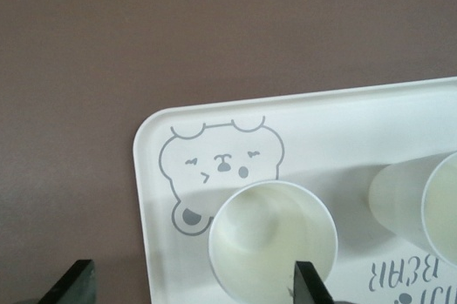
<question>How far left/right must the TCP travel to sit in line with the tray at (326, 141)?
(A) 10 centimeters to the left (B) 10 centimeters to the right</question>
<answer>(B)</answer>
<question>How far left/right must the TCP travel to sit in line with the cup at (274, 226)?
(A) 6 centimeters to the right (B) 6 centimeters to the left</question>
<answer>(A)</answer>
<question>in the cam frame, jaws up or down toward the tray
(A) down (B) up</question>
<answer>(B)</answer>
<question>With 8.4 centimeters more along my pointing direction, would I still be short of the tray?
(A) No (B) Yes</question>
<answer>(B)</answer>
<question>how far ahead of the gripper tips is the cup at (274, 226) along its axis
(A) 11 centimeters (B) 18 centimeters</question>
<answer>(A)</answer>
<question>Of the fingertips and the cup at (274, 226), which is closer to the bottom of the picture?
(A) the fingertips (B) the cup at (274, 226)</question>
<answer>(A)</answer>
